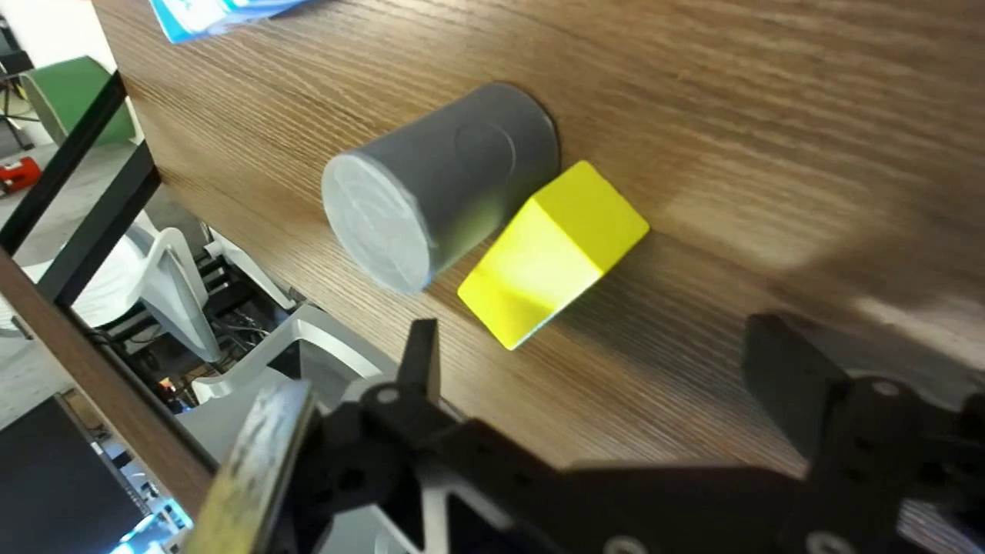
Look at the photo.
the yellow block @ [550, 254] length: 62 mm
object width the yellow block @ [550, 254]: 29 mm
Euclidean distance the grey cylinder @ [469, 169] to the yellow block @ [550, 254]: 33 mm
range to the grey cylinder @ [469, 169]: 151 mm
